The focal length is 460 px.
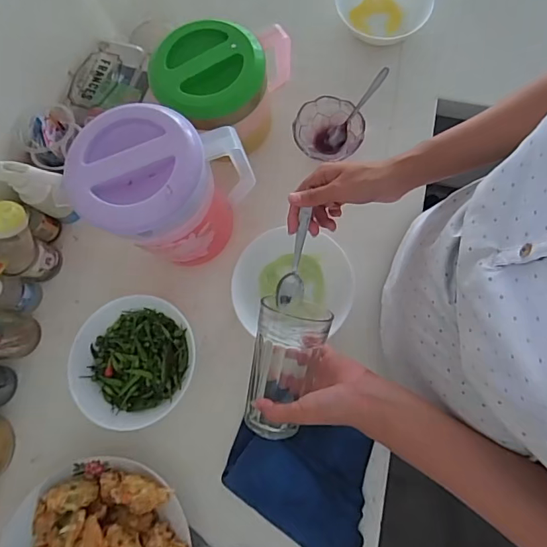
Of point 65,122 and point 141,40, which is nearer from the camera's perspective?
point 65,122

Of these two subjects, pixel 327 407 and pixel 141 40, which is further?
pixel 141 40

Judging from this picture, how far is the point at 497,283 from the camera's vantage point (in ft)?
1.02

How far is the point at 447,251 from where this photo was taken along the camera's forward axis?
39.5 centimetres

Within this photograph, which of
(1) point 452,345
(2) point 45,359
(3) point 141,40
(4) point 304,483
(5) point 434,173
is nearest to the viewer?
(1) point 452,345

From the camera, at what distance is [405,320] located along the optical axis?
0.46 m

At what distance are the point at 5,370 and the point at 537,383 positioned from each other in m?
0.58

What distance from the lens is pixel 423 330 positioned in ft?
1.39

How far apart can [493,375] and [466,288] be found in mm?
61

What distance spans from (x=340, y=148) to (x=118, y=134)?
0.31 metres

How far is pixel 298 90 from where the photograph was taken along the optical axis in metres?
0.63

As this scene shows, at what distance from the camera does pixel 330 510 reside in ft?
1.85

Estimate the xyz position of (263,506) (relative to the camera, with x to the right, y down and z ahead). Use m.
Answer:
(-0.008, 0.254, 0.568)

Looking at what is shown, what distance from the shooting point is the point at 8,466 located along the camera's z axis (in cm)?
61.3

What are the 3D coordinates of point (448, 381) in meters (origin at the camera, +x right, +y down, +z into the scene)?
(0.151, 0.090, 0.408)

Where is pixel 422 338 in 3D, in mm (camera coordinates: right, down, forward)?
(135, 56, 424)

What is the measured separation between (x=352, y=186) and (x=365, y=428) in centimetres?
22.0

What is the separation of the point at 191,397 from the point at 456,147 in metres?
0.42

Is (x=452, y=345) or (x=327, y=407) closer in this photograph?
(x=452, y=345)

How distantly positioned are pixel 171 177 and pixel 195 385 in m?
0.29

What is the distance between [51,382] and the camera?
0.64m

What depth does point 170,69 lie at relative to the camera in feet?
1.70

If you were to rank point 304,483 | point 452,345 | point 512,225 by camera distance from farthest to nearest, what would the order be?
point 304,483, point 452,345, point 512,225
